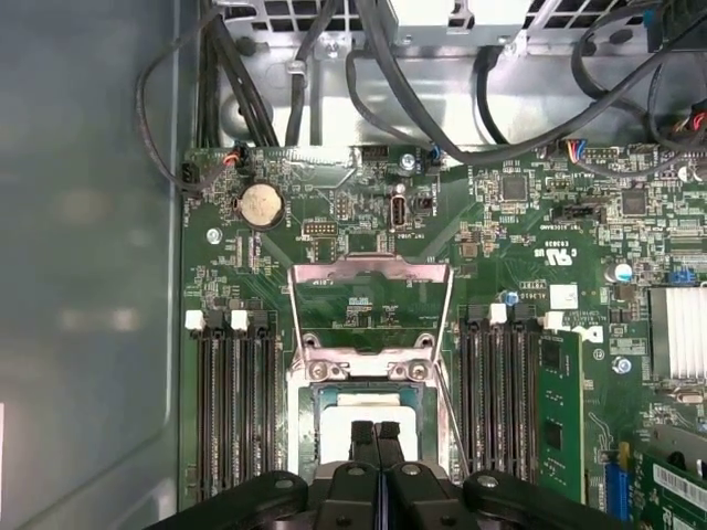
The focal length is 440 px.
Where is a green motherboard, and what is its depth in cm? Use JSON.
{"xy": [467, 304], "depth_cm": 20.8}
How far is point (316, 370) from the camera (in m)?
0.203
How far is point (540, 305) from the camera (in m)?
0.209
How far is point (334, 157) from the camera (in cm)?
21.5
